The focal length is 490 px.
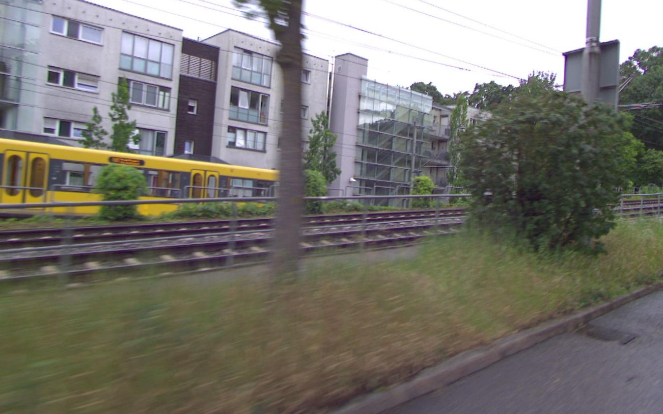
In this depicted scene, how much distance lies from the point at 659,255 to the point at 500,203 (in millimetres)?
3100

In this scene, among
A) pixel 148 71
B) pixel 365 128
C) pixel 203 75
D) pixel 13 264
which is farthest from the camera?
pixel 365 128

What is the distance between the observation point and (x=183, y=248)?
935cm

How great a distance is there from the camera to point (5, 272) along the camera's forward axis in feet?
22.8

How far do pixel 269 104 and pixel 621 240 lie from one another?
30162 mm

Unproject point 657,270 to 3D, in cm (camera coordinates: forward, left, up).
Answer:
(747, -478, -89)

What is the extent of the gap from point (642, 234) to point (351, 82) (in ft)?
110

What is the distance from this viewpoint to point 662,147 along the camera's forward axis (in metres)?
68.8

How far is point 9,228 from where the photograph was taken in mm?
10937

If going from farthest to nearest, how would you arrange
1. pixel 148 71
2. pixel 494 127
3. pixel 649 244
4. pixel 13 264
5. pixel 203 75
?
pixel 203 75, pixel 148 71, pixel 649 244, pixel 13 264, pixel 494 127

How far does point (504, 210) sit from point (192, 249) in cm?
573

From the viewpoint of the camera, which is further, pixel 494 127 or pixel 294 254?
pixel 294 254

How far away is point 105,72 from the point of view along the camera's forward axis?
2743 cm

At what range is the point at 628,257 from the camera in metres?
7.29

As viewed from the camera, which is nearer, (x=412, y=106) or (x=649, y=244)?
(x=649, y=244)

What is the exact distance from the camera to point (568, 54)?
28.9 feet

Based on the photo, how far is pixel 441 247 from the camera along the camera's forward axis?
6211 mm

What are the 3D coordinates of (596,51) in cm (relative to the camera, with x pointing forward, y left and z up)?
(807, -433, 246)

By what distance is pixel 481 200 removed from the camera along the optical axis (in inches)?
301

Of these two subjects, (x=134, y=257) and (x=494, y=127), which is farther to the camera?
(x=134, y=257)

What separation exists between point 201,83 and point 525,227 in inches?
1167

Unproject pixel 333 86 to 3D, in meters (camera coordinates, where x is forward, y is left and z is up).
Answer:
(40.82, -0.11, 9.83)

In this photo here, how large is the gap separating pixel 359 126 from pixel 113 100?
69.1 feet
